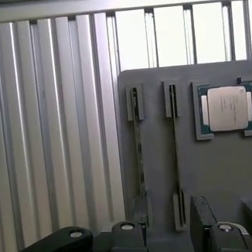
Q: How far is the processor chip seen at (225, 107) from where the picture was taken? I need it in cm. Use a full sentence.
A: Measured from the camera, the processor chip seen at (225, 107) is 28.8 centimeters away.
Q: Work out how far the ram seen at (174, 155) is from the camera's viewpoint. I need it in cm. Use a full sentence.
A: Along the camera's viewing axis, the ram seen at (174, 155) is 30.9 centimeters out.
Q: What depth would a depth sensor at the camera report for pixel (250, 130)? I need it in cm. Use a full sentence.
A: From the look of it, pixel (250, 130) is 29.2 centimeters from the camera.
